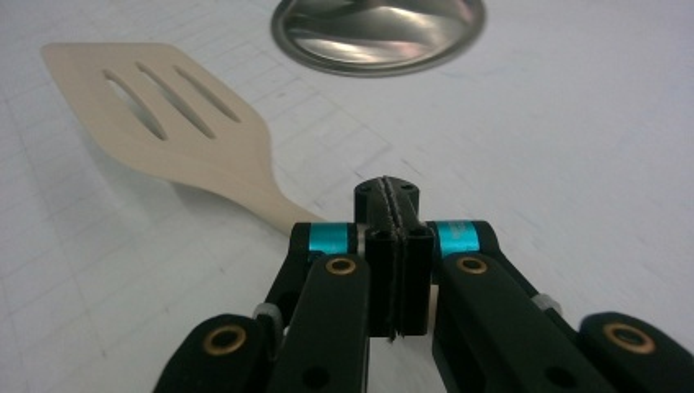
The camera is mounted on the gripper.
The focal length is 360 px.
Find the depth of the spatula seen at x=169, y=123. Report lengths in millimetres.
Its depth is about 158 millimetres.
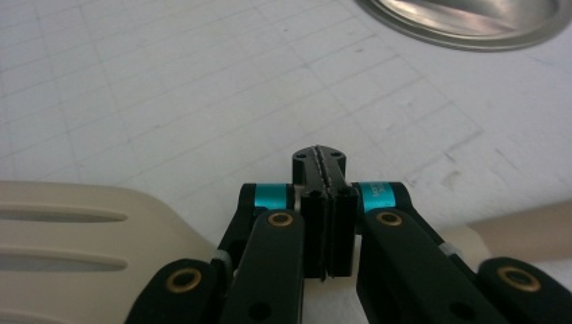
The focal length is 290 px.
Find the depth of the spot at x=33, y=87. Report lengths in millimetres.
Its depth is about 150 millimetres.
